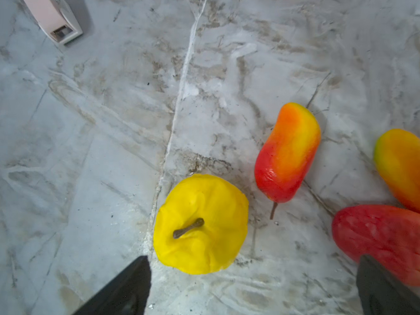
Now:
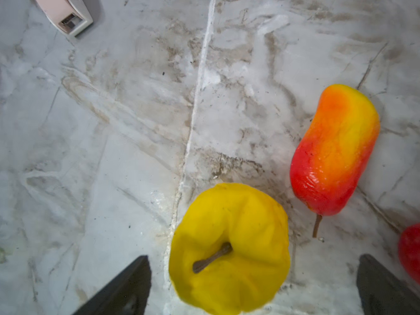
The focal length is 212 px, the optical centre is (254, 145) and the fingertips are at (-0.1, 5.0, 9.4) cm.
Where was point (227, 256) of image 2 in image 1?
[200, 227]
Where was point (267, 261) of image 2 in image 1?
[229, 228]
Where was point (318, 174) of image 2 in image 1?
[276, 170]
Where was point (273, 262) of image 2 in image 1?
[233, 228]
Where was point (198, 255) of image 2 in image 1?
[177, 225]
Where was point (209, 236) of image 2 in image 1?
[186, 212]
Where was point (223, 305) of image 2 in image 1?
[194, 263]
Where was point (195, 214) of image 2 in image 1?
[175, 195]
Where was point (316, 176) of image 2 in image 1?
[275, 172]
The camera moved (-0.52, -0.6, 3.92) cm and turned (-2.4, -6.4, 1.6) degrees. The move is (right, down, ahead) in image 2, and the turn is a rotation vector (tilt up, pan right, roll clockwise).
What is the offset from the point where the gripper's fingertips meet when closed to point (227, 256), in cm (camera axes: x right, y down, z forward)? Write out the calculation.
Same point in image 1: (200, 227)
Lens distortion: small
Without the rotation = (200, 227) rotated by (2.4, 6.4, -1.6) degrees = (227, 216)
Shift in y = 216 − 256 = -40 px
Pixels from centre = 216 − 145 = 71 px
Depth = (focal length × move down − pixels from centre × move ahead) ÷ shift = (212 × (-0.6) − 71 × 3.92) ÷ (-40) = (-127.2 − 278.32) ÷ (-40) = -405.52 ÷ (-40) = 10.1 cm
Right of the camera ≈ -1.3 cm
Down from the camera ≈ 5.0 cm
Offset = (right, down, depth) − fingertips = (-1.3, 5.0, 10.1) − (-0.1, 5.0, 9.4) = (-1.2, 0.0, 0.7) cm
Would closing now pinch that exact spot? maybe
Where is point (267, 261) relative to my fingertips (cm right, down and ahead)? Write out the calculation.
Same point in image 1: (229, 228)
Lens distortion: small
Without the rotation = (229, 228) rotated by (2.4, 6.4, -1.6) degrees = (255, 218)
Shift in y = 218 − 261 = -43 px
Pixels from centre = 218 − 145 = 73 px
Depth = (focal length × move down − pixels from centre × move ahead) ÷ shift = (212 × (-0.6) − 73 × 3.92) ÷ (-43) = (-127.2 − 286.16) ÷ (-43) = -413.36 ÷ (-43) = 9.6 cm
Right of the camera ≈ 0.6 cm
Down from the camera ≈ 4.9 cm
Offset = (right, down, depth) − fingertips = (0.6, 4.9, 9.6) − (-0.1, 5.0, 9.4) = (0.7, -0.1, 0.2) cm
Would closing now pinch that exact spot? yes
